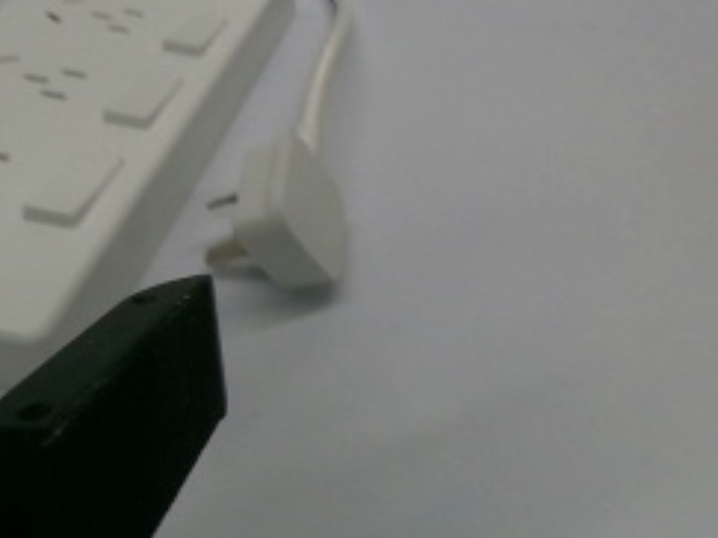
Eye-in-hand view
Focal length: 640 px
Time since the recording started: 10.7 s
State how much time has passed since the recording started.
10.7 s

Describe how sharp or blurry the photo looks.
Soft and blurry

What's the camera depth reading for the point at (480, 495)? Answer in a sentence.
From the viewpoint of this photo, the point at (480, 495) is 6.2 inches away.

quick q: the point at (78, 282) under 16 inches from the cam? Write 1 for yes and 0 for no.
1

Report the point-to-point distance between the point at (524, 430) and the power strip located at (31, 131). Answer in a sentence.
The segment joining the point at (524, 430) and the power strip located at (31, 131) has a length of 6.6 inches.

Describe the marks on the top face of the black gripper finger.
Round holes and light scuffs

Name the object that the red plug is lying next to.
The plug is white, not red; it's beside a power strip

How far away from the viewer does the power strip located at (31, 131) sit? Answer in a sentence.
The camera sees the power strip located at (31, 131) at a depth of 7.9 inches.

